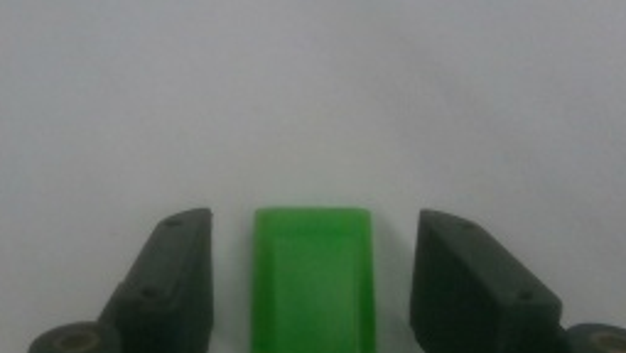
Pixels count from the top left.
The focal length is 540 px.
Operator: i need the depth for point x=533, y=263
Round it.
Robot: Maybe 12 cm.
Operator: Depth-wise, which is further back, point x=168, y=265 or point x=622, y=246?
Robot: My answer is point x=622, y=246.
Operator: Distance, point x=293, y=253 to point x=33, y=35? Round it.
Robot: My estimate is 9 cm.
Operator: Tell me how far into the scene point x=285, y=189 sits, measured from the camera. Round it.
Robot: Looks like 12 cm.
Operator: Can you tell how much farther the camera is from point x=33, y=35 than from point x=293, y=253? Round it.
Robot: Close to 3 cm.
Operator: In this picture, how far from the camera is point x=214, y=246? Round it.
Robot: Close to 12 cm.
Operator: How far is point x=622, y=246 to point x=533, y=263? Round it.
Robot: About 2 cm, straight-line.
